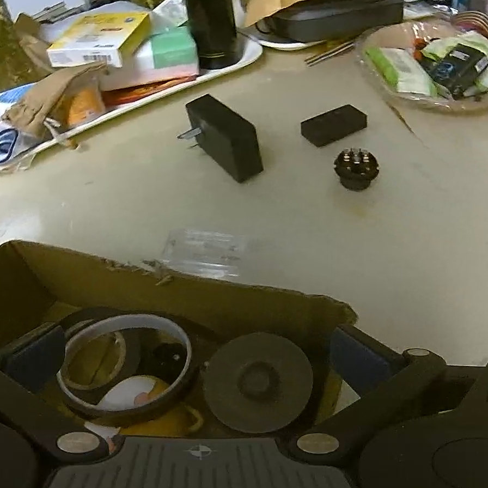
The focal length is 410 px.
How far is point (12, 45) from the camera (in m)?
0.538
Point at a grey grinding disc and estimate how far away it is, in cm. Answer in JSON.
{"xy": [261, 383], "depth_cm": 20.1}
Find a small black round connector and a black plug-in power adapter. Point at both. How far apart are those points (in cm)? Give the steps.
Small black round connector: at (356, 169), depth ≈ 33.5 cm
Black plug-in power adapter: at (224, 145), depth ≈ 35.5 cm
Offset in the image plane ≈ 11.7 cm
Depth offset = 35.5 - 33.5 = 2.0 cm
Straight-line distance = √(offset in the image plane² + depth offset²) = √(11.7² + 2.0²) = 11.9 cm
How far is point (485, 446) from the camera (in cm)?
4.6
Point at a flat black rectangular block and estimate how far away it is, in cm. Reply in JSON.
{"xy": [334, 124], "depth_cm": 39.4}
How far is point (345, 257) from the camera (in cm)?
30.1
